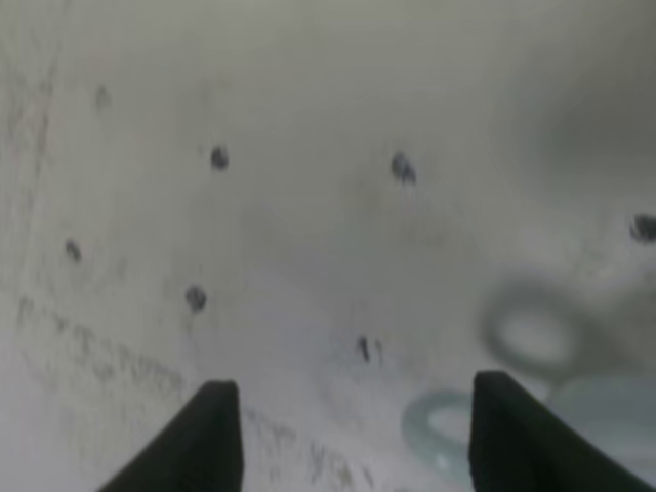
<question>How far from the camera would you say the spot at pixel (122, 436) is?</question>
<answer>approximately 0.291 m</answer>
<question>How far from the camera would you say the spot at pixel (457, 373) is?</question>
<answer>approximately 0.231 m</answer>
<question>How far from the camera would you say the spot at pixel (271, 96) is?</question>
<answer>approximately 0.252 m</answer>
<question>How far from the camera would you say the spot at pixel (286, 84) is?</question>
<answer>approximately 0.249 m</answer>
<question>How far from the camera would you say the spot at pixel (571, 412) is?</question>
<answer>approximately 0.216 m</answer>
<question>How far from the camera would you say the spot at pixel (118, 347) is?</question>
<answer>approximately 0.289 m</answer>
